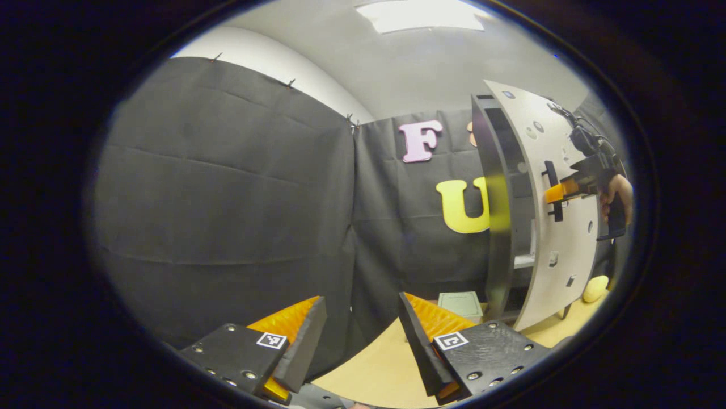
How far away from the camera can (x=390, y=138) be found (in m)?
1.188

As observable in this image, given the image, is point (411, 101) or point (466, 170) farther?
point (411, 101)

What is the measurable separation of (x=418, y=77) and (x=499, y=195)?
7.674 feet

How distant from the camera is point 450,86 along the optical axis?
1772 mm

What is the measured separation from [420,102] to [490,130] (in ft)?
8.120

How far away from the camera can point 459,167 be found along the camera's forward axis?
0.932 meters

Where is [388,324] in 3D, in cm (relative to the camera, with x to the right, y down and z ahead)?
(17.6, 88.7, 96.1)

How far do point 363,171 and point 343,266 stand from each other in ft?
2.303

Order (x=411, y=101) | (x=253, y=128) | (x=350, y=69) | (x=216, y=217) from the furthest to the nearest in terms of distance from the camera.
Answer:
(x=411, y=101) > (x=350, y=69) > (x=253, y=128) > (x=216, y=217)

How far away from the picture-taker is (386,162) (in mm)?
1154

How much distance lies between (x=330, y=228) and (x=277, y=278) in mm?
438

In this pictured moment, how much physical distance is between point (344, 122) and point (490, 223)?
1279 millimetres

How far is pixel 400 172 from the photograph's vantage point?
1097 mm

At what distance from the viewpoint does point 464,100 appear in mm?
1976

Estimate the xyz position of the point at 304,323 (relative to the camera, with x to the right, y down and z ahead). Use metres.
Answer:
(-0.039, 0.090, 0.094)

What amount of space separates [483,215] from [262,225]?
3.396ft

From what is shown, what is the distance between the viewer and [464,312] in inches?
18.70

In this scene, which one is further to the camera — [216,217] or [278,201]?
[278,201]

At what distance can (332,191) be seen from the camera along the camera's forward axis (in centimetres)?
104.6

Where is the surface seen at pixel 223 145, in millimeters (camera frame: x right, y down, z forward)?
(-530, -265, 501)

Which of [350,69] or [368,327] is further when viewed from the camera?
[350,69]

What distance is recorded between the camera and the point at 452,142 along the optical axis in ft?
3.247

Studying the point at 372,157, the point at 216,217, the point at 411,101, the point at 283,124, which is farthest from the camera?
the point at 411,101
